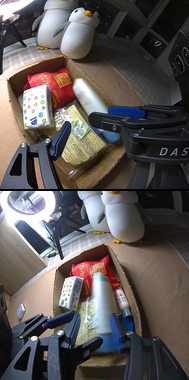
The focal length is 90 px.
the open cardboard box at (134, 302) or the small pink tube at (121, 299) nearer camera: open cardboard box
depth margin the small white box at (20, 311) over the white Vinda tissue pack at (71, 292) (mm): 160
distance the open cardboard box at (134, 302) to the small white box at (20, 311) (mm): 526
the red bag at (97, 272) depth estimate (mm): 208
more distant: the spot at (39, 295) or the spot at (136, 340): spot at (39, 295)
